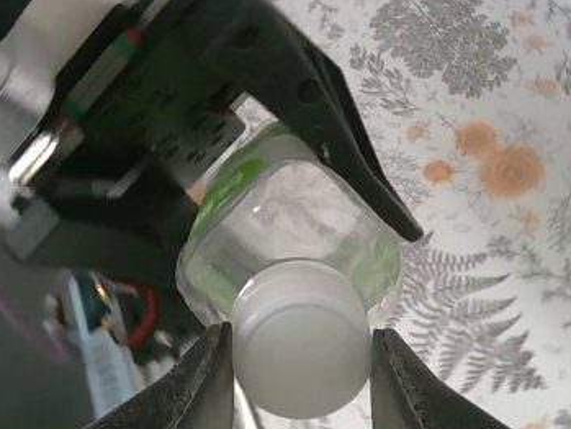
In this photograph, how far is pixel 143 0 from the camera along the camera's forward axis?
7.12 inches

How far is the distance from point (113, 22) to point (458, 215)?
13.98 inches

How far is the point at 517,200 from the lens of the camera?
0.466m

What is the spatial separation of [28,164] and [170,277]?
0.063m

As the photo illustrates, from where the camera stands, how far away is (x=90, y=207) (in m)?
0.201

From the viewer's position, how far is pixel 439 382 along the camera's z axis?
10.4cm

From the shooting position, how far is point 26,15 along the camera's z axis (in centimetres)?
15.2

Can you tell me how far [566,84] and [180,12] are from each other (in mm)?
408

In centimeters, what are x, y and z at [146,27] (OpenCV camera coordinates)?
(-3.6, -4.9, 17.3)

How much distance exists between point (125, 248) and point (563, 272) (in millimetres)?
327

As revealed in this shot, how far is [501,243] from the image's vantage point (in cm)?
45.6

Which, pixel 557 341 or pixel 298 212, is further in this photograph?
pixel 557 341

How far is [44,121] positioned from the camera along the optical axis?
7.31 inches

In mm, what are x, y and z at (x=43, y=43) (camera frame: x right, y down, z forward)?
(-54, -38, 149)

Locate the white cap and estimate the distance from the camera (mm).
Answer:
[300,351], 141 mm

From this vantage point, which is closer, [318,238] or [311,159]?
[318,238]

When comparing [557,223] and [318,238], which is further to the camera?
[557,223]

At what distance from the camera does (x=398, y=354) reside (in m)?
0.121
